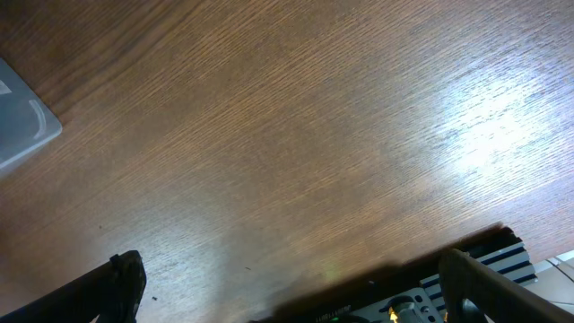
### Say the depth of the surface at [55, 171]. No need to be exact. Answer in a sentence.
From where the picture was taken, the surface at [55, 171] is about 29 centimetres away.

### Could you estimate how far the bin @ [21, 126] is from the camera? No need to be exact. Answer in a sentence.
Relative to the camera, the bin @ [21, 126] sits at a depth of 22 centimetres.

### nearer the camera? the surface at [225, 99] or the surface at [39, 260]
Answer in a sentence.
Of the surface at [225, 99] and the surface at [39, 260], the lower depth value goes to the surface at [225, 99].

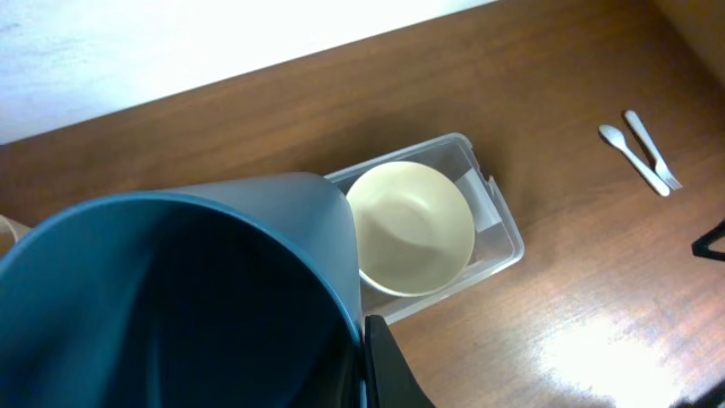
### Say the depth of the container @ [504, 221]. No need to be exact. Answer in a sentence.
From where the picture was taken, the container @ [504, 221] is about 48 centimetres away.

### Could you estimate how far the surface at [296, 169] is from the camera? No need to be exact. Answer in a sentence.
Relative to the camera, the surface at [296, 169] sits at a depth of 55 centimetres.

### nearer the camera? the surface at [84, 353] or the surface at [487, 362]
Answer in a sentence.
Of the surface at [84, 353] and the surface at [487, 362], the lower depth value goes to the surface at [84, 353].

